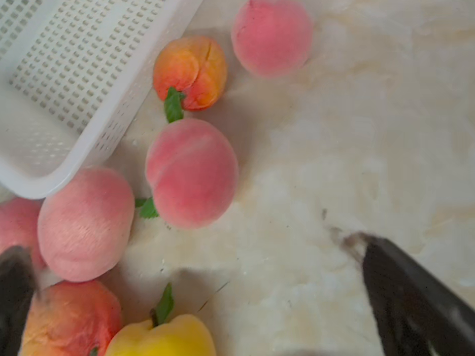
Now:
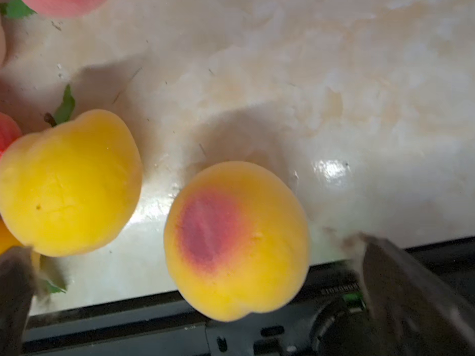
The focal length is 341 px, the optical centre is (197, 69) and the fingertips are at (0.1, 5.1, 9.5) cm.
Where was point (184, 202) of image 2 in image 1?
out of view
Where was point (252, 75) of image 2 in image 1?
[328, 318]
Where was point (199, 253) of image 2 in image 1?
out of view
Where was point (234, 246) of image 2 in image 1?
out of view
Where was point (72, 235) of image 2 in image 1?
out of view
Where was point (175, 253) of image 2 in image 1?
out of view
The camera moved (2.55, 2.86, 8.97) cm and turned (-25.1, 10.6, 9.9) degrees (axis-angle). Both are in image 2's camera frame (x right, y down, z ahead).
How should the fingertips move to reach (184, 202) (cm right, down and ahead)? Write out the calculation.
Same point in image 1: out of view, so can't triangulate
Depth ≈ 19.2 cm
Right of the camera ≈ -0.7 cm
Down from the camera ≈ 7.0 cm
Offset = (right, down, depth) - fingertips = (-0.7, 7.0, 19.2) - (0.1, 5.1, 9.5) = (-0.8, 1.9, 9.7) cm
Between the fingers? no
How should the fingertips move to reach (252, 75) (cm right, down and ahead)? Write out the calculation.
Same point in image 1: (328, 318)
Lens distortion: small, but non-square pixels can throw off triangulation
Depth ≈ 23.9 cm
Right of the camera = (x - centre x) · depth / focal length = (252 - 197) · 23.9 / 341 = 3.9 cm
Down from the camera = (y - centre y) · depth / focal length = (75 - 69) · 23.9 / 341 = 0.4 cm
Offset = (right, down, depth) - fingertips = (3.9, 0.4, 23.9) - (0.1, 5.1, 9.5) = (3.8, -4.7, 14.4) cm
Between the fingers? no
